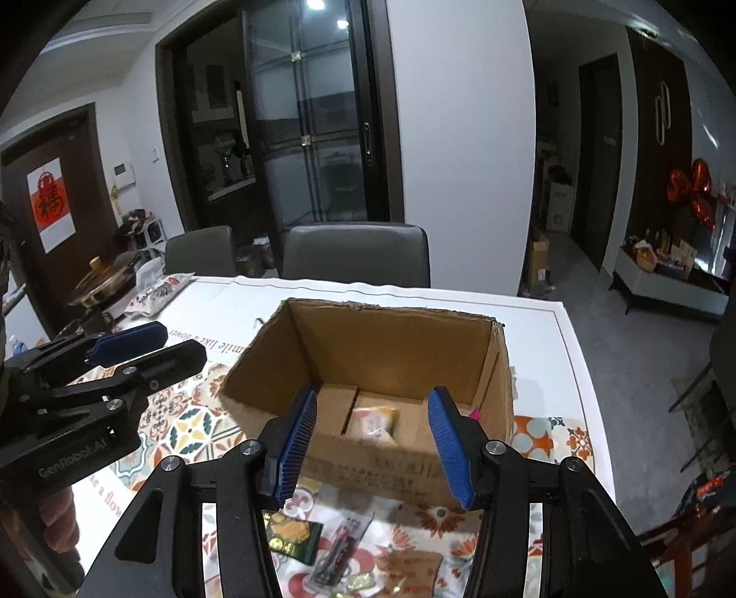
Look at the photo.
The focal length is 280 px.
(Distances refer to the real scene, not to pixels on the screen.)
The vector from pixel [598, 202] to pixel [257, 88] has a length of 295.2 cm.
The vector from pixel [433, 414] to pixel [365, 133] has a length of 137.3 cm.
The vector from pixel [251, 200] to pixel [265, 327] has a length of 249.9 cm.
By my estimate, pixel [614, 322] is 143.7 cm from the camera.
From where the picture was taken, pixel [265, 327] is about 27.8 cm away.
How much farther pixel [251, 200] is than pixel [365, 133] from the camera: 115.5 cm.
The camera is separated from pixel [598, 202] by 192.7 cm.
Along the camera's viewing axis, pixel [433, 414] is 11.4 cm out.
